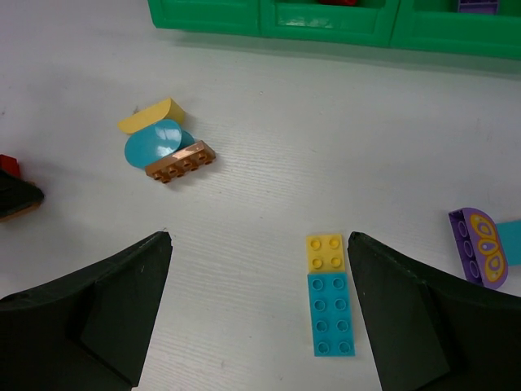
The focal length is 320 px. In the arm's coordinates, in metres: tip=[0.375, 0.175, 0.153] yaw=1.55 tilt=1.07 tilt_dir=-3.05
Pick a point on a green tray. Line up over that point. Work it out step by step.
Green tray: pixel (429, 24)
Spot straight below the gripper: (293, 249)
Error right in the image ≈ 0.122 m
Error up in the image ≈ 0.179 m
Image right, in the arm's axes = (cos(yaw), sin(yaw)) = (cos(1.55), sin(1.55)) = (0.021, 1.000)
Image up, in the arm's axes = (-sin(yaw), cos(yaw)) = (-1.000, 0.021)
Move = error right × image right + error up × image up = 0.122 × (0.021, 1.000) + 0.179 × (-1.000, 0.021) = (-0.176, 0.126) m
Goal = tip + move = (0.375, 0.175) + (-0.176, 0.126) = (0.199, 0.301) m
Length of the move = √((-0.176)² + 0.126²) = 0.216 m
Lined up before moving (within 0.02 m)? 0.216 ≥ 0.02, so no
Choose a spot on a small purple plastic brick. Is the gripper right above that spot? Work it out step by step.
Small purple plastic brick: pixel (480, 248)
Spot straight below the gripper: (293, 249)
Error right in the image ≈ 0.142 m
Error up in the image ≈ -0.003 m
Image right, in the arm's axes = (cos(yaw), sin(yaw)) = (cos(1.55), sin(1.55)) = (0.021, 1.000)
Image up, in the arm's axes = (-sin(yaw), cos(yaw)) = (-1.000, 0.021)
Move = error right × image right + error up × image up = 0.142 × (0.021, 1.000) + (-0.003) × (-1.000, 0.021) = (0.006, 0.142) m
Goal = tip + move = (0.375, 0.175) + (0.006, 0.142) = (0.381, 0.317) m
Length of the move = √(0.006² + 0.142²) = 0.142 m
Lined up (within 0.02 m)? 0.142 ≥ 0.02, so no
